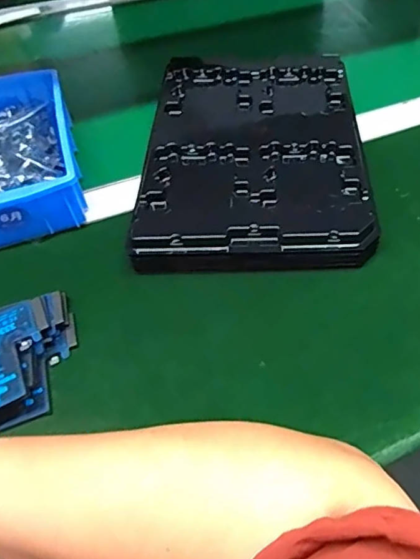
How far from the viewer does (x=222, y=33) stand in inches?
27.11

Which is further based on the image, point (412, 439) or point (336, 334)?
point (336, 334)

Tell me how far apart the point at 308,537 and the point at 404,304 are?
0.739 ft

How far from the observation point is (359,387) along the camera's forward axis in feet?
1.212

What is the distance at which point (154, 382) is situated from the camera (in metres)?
0.381

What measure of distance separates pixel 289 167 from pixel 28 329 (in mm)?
271

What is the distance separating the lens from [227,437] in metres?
0.291

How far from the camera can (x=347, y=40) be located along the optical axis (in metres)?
0.686

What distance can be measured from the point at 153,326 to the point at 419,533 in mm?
243

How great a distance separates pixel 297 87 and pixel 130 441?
43.4 cm

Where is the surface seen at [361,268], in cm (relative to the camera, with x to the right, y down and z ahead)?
(13.5, -1.0, 42.2)

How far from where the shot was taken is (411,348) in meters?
0.377

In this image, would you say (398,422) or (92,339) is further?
(92,339)

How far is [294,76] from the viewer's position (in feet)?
1.835

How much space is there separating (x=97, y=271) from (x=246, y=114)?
247 mm

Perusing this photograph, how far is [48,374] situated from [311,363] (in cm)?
19.9

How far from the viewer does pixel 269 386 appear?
0.379 meters

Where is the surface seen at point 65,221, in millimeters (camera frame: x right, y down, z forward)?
(-130, -57, 478)

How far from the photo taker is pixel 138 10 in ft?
2.548

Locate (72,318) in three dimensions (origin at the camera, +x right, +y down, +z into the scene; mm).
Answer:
(-107, 28, 425)
